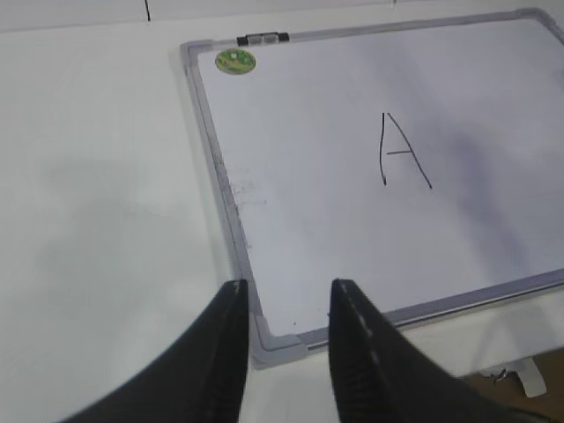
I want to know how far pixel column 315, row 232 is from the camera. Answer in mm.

~449 millimetres

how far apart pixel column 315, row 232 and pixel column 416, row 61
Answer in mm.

~336 millimetres

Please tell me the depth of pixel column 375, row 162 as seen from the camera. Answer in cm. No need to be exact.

~51 centimetres

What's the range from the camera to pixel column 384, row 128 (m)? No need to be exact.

~0.55 metres

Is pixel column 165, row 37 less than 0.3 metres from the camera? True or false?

false

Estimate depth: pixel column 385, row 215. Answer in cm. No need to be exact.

~47 centimetres

